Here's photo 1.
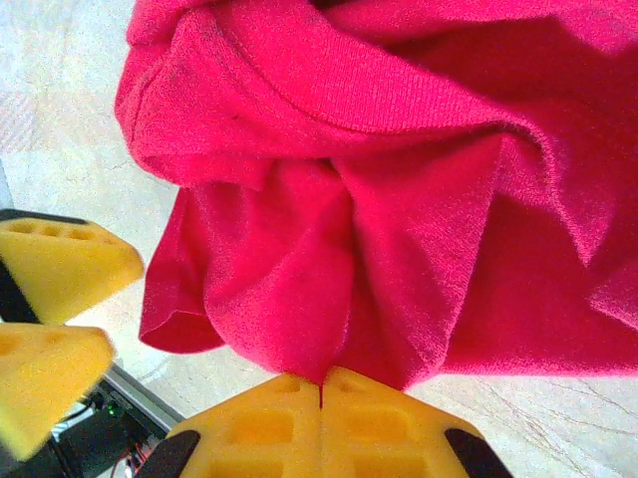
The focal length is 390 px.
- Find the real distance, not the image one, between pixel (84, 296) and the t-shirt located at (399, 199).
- The Euclidean distance from pixel (84, 296) to the t-shirt located at (399, 199) measures 16.1 cm.
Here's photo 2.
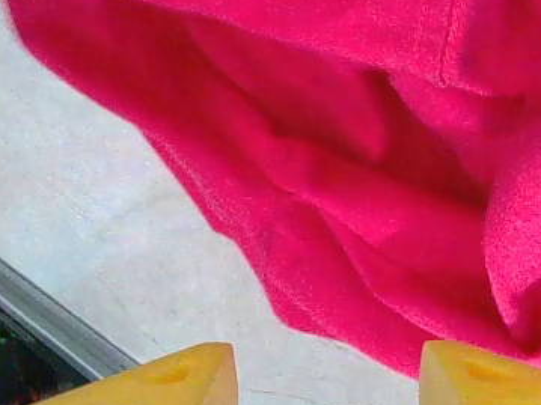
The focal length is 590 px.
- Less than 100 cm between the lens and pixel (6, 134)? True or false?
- True.
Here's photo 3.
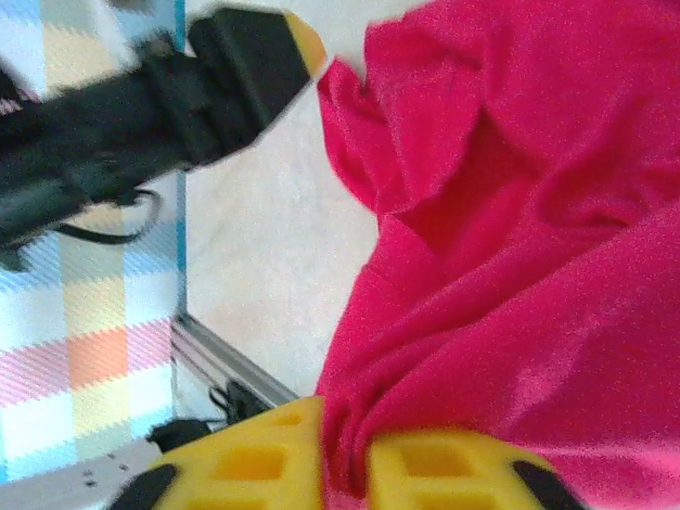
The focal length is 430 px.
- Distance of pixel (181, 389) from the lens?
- The range from the camera to pixel (181, 389) is 74.1 cm.
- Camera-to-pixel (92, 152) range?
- The distance from the camera to pixel (92, 152) is 19.3 cm.
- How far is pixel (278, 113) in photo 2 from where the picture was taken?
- The estimated depth of pixel (278, 113) in photo 2 from the camera is 21.4 cm.
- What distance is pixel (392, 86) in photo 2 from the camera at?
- Pixel (392, 86) in photo 2 is at a depth of 19.4 cm.
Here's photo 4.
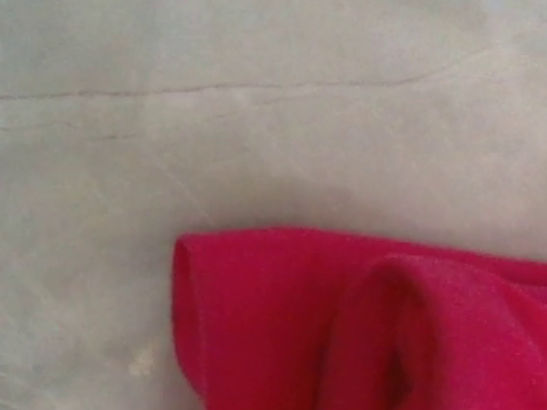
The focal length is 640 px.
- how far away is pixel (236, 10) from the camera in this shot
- From the look of it, pixel (236, 10) is 13.3 cm from the camera.
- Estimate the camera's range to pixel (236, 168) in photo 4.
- The distance between the lens and pixel (236, 168) in photo 4 is 14.1 cm.
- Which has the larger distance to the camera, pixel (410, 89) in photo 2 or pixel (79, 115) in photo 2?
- When pixel (410, 89) in photo 2 and pixel (79, 115) in photo 2 are compared by camera distance, the farther is pixel (79, 115) in photo 2.
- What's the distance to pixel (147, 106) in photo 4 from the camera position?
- The depth of pixel (147, 106) in photo 4 is 13.3 cm.
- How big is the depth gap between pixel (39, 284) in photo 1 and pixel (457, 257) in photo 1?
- The additional distance from the camera to pixel (39, 284) in photo 1, beyond pixel (457, 257) in photo 1, is 7.6 cm.
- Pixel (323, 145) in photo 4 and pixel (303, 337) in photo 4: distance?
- Pixel (303, 337) in photo 4 lies at a distance from pixel (323, 145) in photo 4 of about 4.5 cm.
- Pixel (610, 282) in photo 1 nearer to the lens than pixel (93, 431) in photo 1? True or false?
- True.
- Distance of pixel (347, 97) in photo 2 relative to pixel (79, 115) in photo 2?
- The direct distance between pixel (79, 115) in photo 2 and pixel (347, 97) in photo 2 works out to 24.8 cm.
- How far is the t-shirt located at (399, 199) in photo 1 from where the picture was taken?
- From where the picture was taken, the t-shirt located at (399, 199) in photo 1 is about 10.9 cm away.
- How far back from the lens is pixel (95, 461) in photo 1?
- The z-distance from the camera to pixel (95, 461) in photo 1 is 41.2 cm.
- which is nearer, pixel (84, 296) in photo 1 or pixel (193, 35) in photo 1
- Looking at pixel (84, 296) in photo 1 and pixel (193, 35) in photo 1, the camera sits closer to pixel (193, 35) in photo 1.
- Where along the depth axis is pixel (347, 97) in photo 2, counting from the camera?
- In camera coordinates, pixel (347, 97) in photo 2 has a depth of 19.9 cm.
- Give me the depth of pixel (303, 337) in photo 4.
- From the lens, pixel (303, 337) in photo 4 is about 14.8 cm away.
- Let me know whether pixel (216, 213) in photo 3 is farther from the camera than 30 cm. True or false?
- True.
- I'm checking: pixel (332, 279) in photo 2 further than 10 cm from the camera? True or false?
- True.
